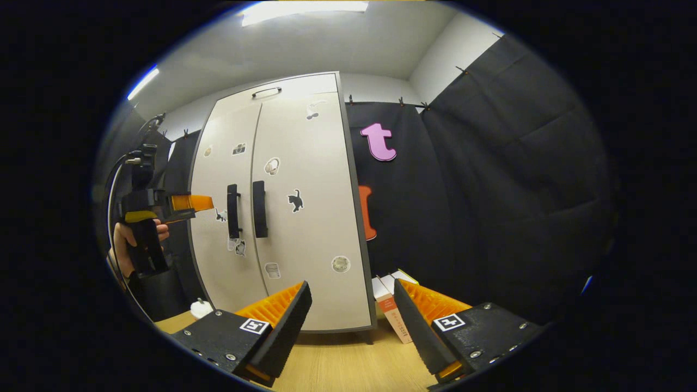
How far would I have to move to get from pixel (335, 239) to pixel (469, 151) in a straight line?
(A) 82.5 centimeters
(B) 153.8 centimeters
(A)

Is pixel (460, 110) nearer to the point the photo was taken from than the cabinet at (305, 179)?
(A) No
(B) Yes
(A)

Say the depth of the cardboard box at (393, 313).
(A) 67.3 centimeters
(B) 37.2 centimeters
(B)

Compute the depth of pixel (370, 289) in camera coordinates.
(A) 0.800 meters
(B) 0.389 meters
(B)

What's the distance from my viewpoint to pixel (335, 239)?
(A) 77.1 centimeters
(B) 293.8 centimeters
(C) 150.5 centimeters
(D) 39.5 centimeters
(D)

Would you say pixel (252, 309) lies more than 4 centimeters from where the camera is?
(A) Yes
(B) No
(A)

